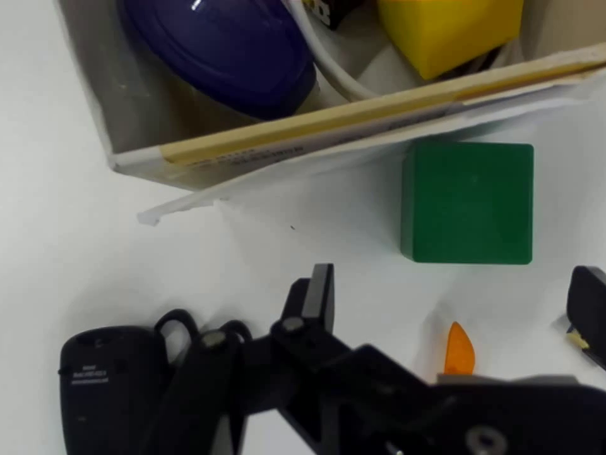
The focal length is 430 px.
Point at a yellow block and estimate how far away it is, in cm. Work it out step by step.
Position in the image: (453, 32)
Edge pixels: (391, 40), (510, 40)
Span in the image = 510 - 391 = 119 px
Physical span ≈ 5.5 cm
Depth = focal length × physical span / span in the image = 430 × 5.5 / 119 = 19.9 cm
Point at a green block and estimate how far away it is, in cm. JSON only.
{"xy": [472, 202], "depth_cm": 17.4}
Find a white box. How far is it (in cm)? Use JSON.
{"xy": [371, 119], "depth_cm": 13.2}
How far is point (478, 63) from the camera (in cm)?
20.9
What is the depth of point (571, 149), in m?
0.227
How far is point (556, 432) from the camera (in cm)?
7.6
